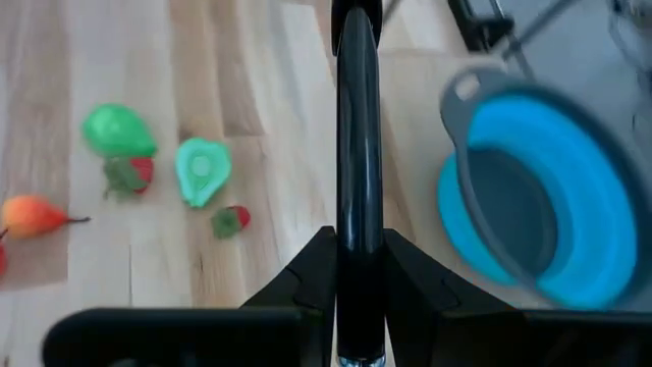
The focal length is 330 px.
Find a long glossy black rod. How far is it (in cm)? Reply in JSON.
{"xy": [361, 315], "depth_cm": 8.6}
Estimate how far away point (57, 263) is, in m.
0.258
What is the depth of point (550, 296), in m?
0.230
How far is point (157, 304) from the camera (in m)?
0.268
